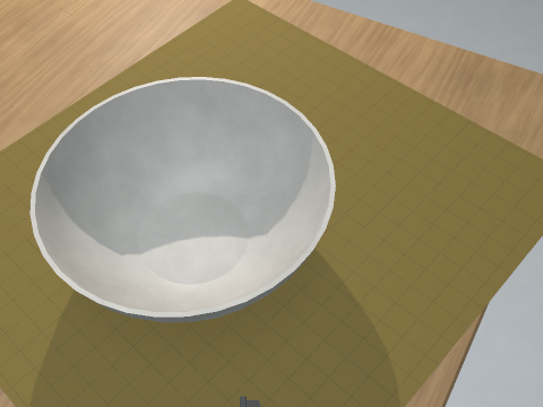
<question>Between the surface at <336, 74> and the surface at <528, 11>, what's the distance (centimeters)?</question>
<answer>~141.6 centimeters</answer>
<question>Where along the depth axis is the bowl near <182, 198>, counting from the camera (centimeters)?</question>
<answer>~45.9 centimeters</answer>
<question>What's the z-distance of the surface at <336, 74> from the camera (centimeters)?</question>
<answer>~54.7 centimeters</answer>
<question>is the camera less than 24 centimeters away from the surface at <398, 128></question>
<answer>nope</answer>
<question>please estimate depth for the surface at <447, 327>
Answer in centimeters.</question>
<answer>~40.0 centimeters</answer>
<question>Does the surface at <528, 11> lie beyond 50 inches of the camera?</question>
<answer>yep</answer>
